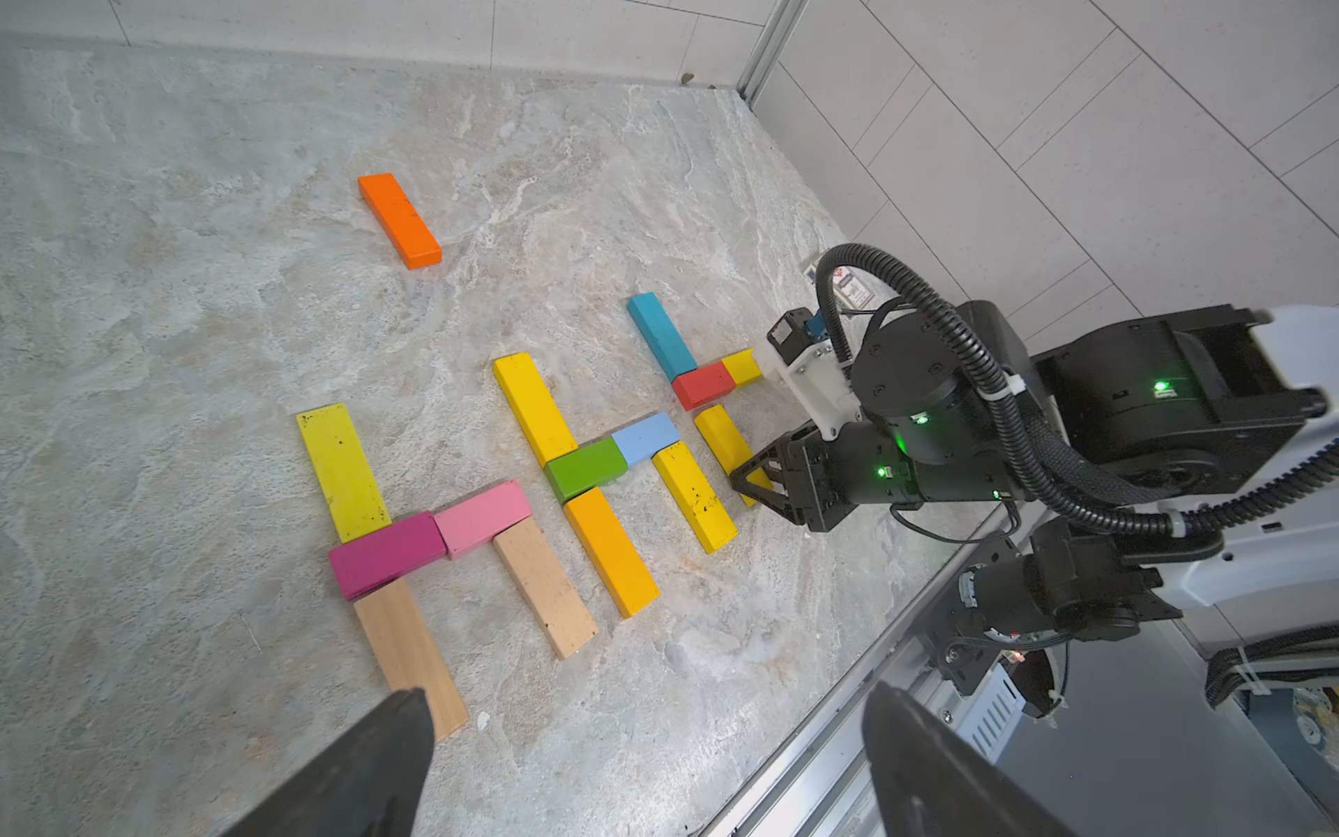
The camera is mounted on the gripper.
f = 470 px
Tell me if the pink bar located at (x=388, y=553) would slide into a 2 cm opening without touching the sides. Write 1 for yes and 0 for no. 0
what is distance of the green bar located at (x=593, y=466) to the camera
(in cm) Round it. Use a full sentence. The z-distance from the camera to the green bar located at (x=593, y=466) is 37 cm.
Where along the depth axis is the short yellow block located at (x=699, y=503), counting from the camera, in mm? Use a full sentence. Along the camera's viewing axis, the short yellow block located at (x=699, y=503) is 388 mm out.
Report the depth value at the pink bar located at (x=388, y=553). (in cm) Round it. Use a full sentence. The distance between the lens and the pink bar located at (x=388, y=553) is 29 cm.
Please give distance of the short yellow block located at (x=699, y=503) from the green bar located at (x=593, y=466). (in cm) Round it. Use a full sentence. The distance from the short yellow block located at (x=699, y=503) to the green bar located at (x=593, y=466) is 9 cm.
